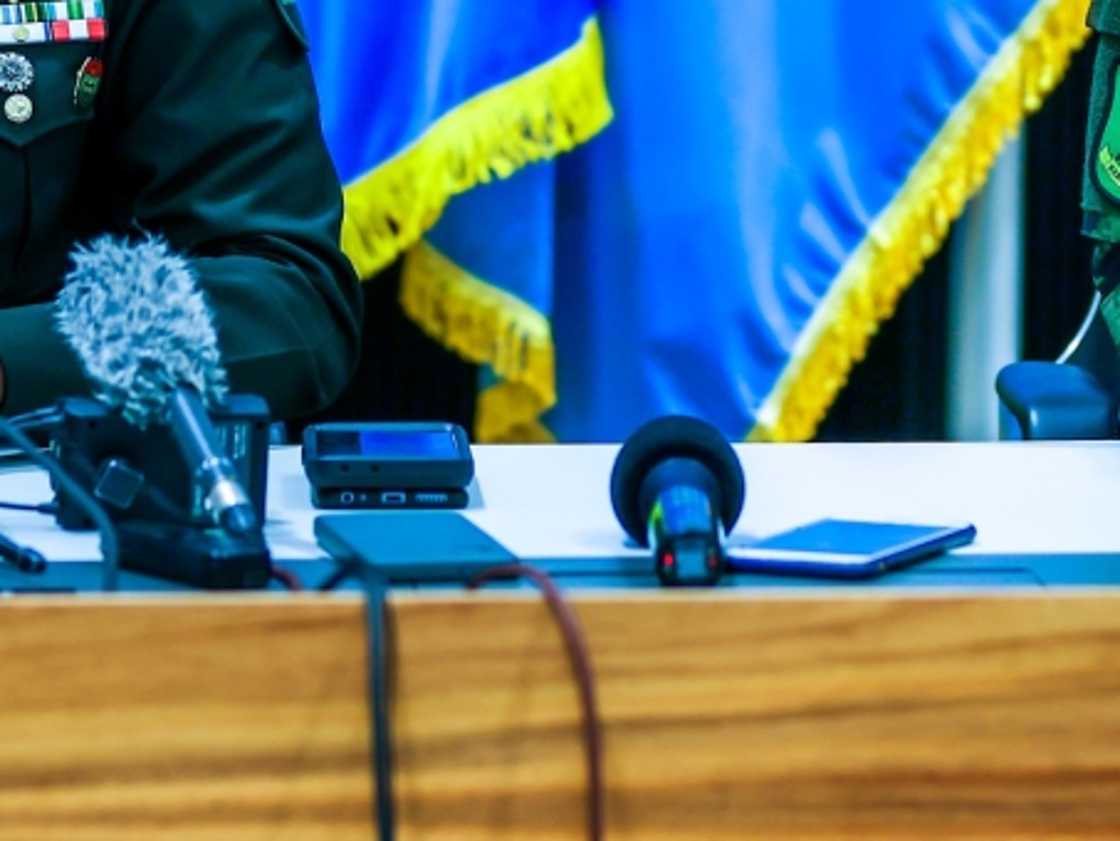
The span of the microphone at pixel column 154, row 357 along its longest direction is 0.5 ft.
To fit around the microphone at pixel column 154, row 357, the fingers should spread 0.2 ft.
